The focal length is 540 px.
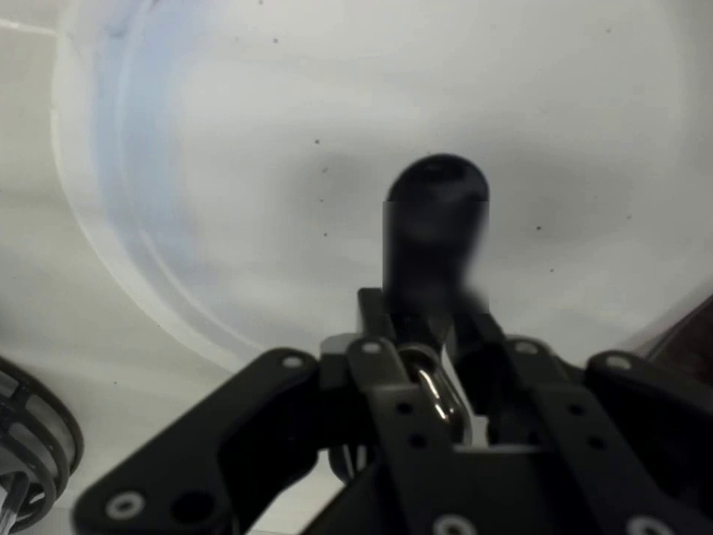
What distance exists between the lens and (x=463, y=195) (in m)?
0.158

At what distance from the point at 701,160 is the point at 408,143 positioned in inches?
3.71

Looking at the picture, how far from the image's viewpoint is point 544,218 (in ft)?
0.662

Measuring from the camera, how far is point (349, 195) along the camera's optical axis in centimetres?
19.3

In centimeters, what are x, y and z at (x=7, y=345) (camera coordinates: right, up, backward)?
(-15.7, -3.5, -23.3)

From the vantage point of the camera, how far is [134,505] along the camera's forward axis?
0.258 ft

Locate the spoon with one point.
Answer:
(437, 194)

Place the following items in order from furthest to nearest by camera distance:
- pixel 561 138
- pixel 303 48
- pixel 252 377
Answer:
pixel 561 138
pixel 303 48
pixel 252 377

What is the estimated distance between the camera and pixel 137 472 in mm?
85

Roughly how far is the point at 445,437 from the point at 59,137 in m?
0.137

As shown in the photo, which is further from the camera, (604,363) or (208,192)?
(208,192)

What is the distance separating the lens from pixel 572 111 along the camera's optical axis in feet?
0.575

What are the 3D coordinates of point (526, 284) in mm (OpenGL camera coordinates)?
(67, -7, -221)

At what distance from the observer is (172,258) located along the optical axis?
197 millimetres

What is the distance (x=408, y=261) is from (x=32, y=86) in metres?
0.127

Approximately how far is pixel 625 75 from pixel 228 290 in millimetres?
153

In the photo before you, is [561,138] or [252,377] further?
[561,138]

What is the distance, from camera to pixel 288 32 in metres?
0.156
